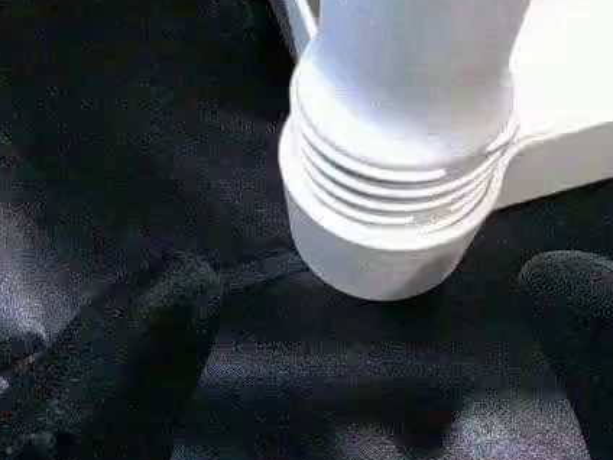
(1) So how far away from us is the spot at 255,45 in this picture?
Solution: 21.6 cm
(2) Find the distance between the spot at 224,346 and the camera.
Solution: 15.8 cm
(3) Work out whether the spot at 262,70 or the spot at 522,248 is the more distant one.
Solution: The spot at 262,70
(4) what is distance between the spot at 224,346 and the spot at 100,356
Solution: 8.8 cm
